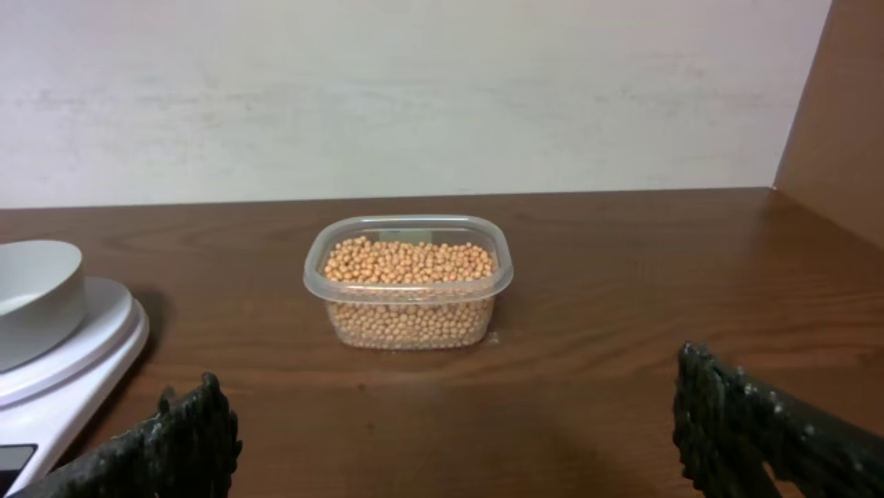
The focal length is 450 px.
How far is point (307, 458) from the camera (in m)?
0.279
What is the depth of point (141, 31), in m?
0.524
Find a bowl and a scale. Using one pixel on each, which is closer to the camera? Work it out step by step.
Bowl: at (42, 263), depth ≈ 35.8 cm
Scale: at (57, 388), depth ≈ 29.9 cm
Compare the depths: 29.9 < 35.8
Closer to the camera: scale
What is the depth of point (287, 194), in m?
0.626
